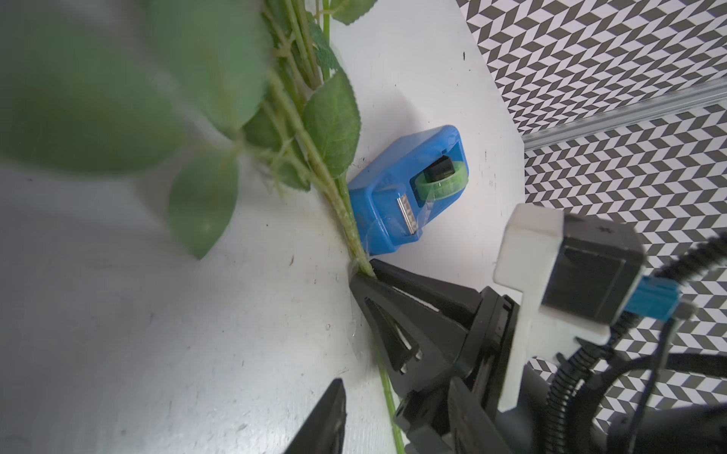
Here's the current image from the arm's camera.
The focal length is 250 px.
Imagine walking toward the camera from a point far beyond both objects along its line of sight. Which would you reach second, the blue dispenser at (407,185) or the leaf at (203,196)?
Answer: The leaf
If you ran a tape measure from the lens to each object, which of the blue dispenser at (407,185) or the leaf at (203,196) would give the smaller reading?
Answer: The leaf
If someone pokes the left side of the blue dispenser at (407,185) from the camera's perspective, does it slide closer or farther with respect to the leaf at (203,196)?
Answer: Farther
